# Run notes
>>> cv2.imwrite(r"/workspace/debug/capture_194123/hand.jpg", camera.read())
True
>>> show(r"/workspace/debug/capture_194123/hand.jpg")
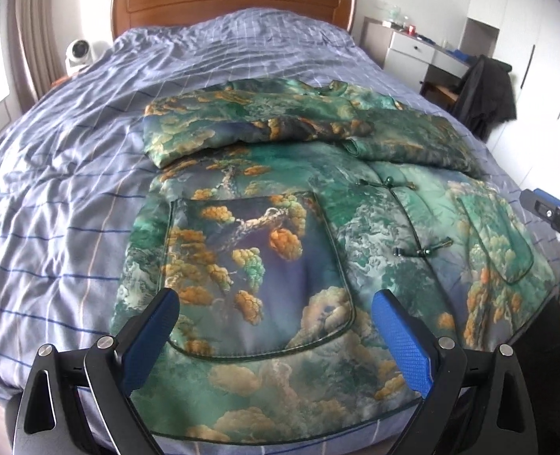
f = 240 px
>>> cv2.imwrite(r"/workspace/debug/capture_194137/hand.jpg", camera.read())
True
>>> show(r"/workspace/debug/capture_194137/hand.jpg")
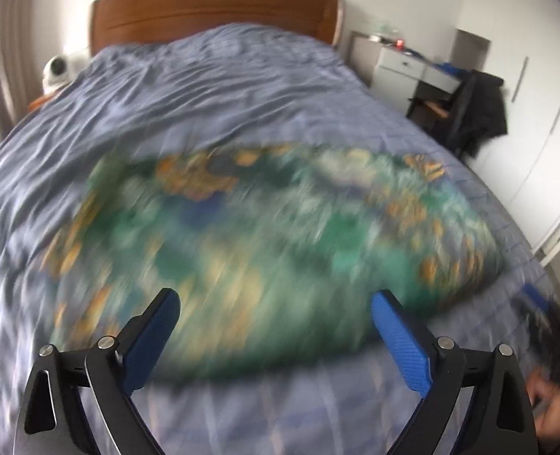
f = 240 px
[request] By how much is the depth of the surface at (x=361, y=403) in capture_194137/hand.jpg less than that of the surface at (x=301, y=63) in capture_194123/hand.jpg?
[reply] 58.0 cm
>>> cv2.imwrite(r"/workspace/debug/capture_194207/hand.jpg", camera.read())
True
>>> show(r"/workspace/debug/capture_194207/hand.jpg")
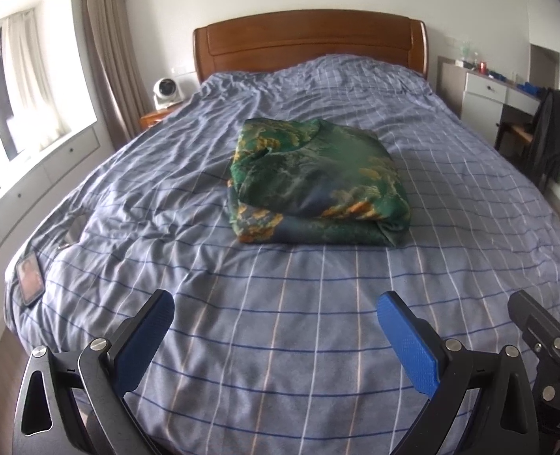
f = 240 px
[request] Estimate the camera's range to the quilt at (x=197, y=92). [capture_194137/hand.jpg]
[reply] approx. 59.6 cm
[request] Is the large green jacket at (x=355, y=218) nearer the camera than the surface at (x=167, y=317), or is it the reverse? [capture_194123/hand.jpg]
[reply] the surface at (x=167, y=317)
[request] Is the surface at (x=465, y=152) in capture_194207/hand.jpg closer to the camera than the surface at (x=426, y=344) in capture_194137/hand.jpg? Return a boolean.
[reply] false
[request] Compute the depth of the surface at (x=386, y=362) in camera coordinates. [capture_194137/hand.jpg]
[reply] approx. 16.3 cm
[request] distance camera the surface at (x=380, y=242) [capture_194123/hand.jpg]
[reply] approx. 19.8 cm
